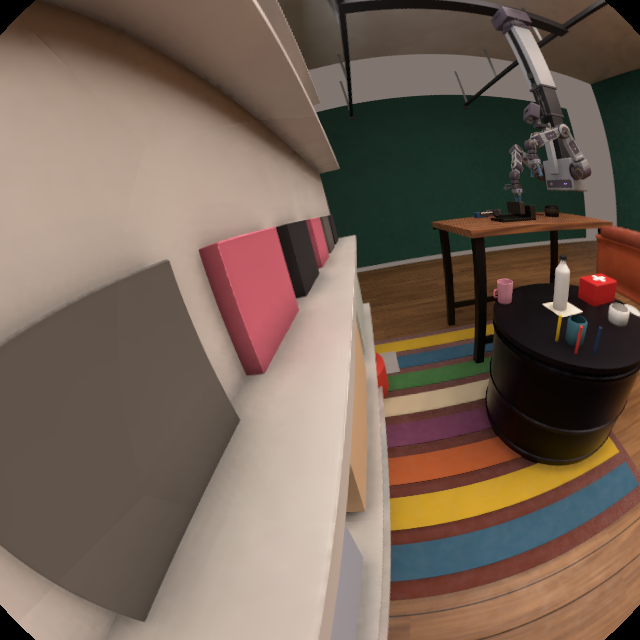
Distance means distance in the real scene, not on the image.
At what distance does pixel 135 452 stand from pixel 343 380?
0.497 ft

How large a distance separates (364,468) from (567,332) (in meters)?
0.761

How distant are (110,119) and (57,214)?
0.082m

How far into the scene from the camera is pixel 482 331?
4.174 ft

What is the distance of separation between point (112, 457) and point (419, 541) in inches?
38.29

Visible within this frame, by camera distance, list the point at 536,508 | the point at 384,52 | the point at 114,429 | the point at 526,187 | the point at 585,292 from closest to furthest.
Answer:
the point at 114,429 → the point at 536,508 → the point at 585,292 → the point at 384,52 → the point at 526,187

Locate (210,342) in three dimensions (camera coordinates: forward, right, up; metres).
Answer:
(0.193, -0.087, -0.018)

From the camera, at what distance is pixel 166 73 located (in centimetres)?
13.1

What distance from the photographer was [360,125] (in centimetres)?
338.9

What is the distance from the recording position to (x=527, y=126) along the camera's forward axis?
271.9 centimetres

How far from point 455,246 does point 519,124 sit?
2.944 meters

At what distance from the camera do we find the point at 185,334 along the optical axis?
140mm

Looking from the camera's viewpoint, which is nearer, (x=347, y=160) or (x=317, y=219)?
(x=317, y=219)

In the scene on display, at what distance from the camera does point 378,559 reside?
291 millimetres

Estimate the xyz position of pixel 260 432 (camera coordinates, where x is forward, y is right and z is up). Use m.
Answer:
(0.162, -0.041, -0.077)

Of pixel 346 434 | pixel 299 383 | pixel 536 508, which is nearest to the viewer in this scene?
pixel 346 434

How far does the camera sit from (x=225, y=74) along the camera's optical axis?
0.655ft

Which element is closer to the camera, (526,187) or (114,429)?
(114,429)

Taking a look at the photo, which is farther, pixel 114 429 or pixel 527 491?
pixel 527 491

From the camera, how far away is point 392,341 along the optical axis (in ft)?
6.219

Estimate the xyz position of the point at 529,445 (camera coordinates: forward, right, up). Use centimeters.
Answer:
(68.7, 81.8, -49.0)

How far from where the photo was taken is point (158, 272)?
123mm

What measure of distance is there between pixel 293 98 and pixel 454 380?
146.9 cm
